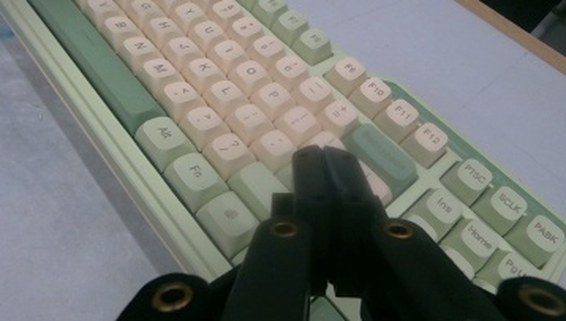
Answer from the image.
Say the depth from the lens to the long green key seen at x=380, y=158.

I'd say 0.159 m.

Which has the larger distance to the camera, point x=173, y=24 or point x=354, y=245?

Point x=173, y=24, it's more distant.

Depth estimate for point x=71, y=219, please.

Somewhere near 0.147 m.

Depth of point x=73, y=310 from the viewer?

Close to 0.128 m.

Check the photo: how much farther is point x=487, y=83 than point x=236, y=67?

Estimated 0.102 m.

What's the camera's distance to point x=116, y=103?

Somewhere near 0.156 m.

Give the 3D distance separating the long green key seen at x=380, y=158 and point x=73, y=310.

approx 0.139 m

